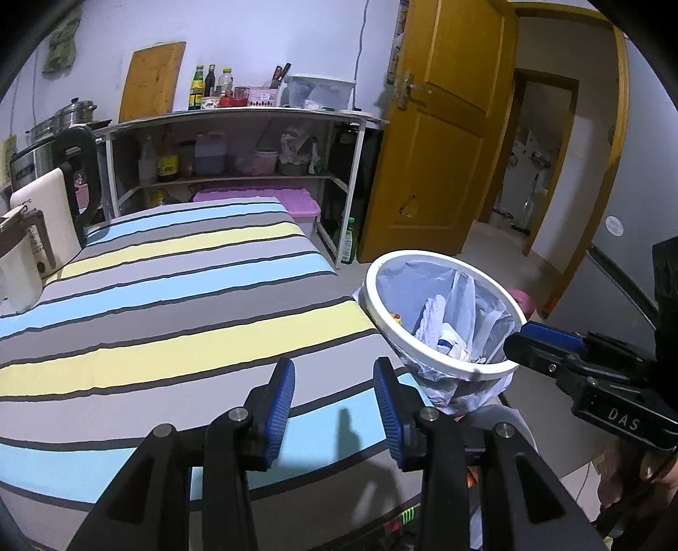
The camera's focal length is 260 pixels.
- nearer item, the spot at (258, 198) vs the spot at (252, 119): The spot at (258, 198).
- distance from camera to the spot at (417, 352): 23.9 centimeters.
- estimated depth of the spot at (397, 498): 13.2 centimeters.
